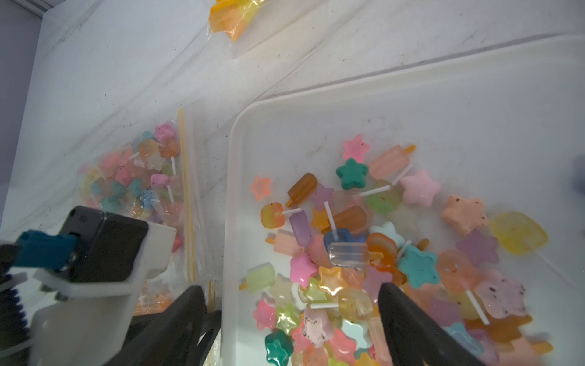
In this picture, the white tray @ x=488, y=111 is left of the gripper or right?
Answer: Right!
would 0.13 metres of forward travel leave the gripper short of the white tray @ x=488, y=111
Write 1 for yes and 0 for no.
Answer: 0
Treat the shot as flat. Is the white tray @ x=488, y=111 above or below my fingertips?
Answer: Above
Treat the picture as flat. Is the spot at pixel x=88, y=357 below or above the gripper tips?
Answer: Below
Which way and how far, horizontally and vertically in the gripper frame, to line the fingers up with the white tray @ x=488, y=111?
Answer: 0.135 metres to the right, then 0.064 metres up
